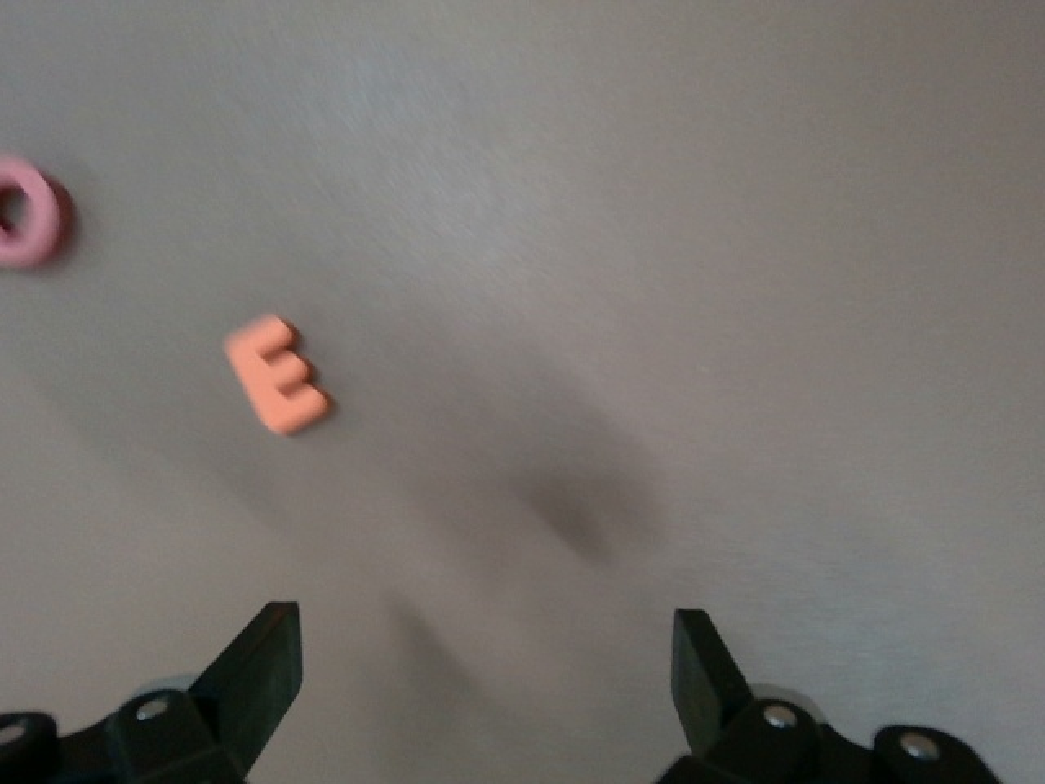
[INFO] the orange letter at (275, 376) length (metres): 0.035
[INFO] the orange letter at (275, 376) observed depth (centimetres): 18.9
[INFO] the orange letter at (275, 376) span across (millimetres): 20
